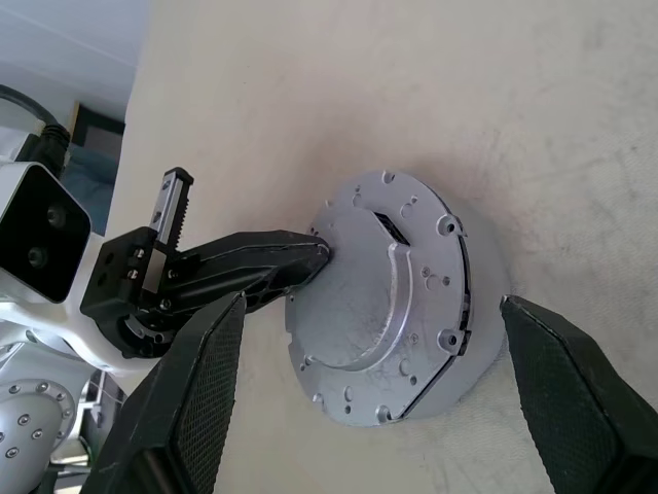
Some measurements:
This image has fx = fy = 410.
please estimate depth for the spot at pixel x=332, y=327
Roughly 14.3 centimetres
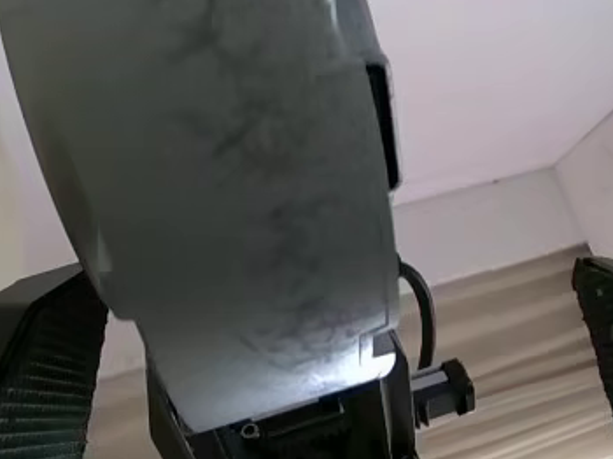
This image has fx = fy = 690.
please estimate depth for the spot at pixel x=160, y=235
Roughly 7.3 centimetres
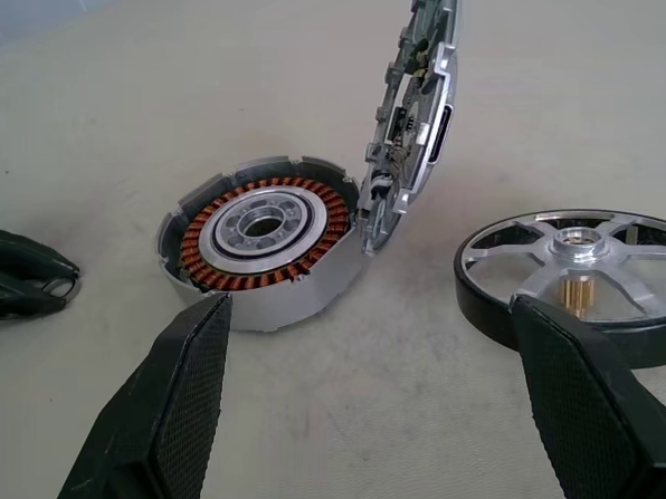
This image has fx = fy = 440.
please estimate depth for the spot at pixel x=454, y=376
Roughly 15.1 centimetres
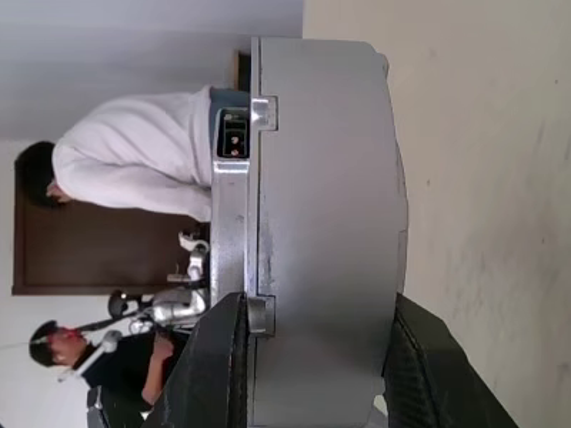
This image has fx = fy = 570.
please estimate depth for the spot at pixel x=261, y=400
Roughly 9.7 centimetres
